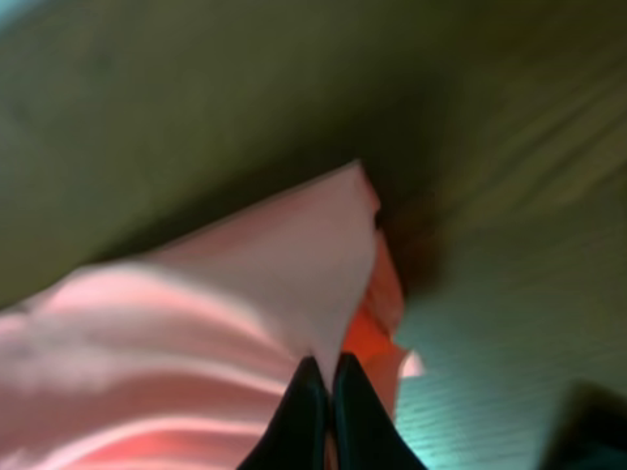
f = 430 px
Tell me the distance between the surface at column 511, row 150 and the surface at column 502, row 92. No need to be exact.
38mm
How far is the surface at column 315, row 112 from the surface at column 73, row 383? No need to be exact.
303mm
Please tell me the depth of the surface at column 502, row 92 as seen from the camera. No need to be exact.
262mm
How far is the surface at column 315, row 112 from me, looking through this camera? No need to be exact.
305mm
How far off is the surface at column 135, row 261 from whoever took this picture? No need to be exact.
361mm
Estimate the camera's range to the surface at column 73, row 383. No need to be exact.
366mm
